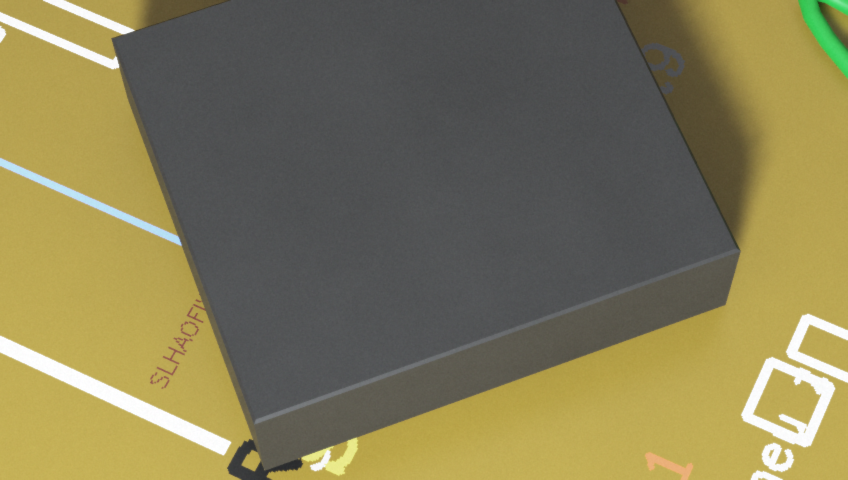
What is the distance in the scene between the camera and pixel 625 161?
0.545 metres

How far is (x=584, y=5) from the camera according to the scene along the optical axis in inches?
22.26

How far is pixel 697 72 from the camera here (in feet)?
1.954

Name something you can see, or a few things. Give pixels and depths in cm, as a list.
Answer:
- box (417, 198): 54.1 cm

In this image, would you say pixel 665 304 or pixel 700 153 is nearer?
pixel 665 304

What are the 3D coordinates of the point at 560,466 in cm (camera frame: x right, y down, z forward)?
(3.5, 5.7, 54.6)

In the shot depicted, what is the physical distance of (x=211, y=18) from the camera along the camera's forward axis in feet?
1.853

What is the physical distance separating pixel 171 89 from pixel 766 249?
0.162m

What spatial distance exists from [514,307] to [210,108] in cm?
9.5

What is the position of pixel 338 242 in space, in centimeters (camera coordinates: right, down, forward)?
(-2.1, 0.1, 53.6)

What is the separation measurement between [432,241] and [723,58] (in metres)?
0.114

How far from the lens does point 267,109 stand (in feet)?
1.814

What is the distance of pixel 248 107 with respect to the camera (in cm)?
55.3

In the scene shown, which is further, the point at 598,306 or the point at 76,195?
the point at 76,195

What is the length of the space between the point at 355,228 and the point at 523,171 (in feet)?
0.148

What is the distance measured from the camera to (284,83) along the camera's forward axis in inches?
21.89

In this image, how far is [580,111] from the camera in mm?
552
